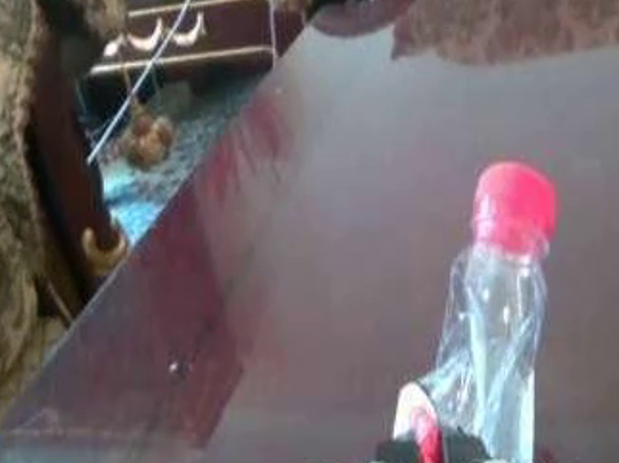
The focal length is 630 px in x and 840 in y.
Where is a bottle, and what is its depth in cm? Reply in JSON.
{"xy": [481, 385], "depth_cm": 20.5}
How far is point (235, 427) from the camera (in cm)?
29.7
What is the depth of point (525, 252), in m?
0.23
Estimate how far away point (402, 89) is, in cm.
55.5
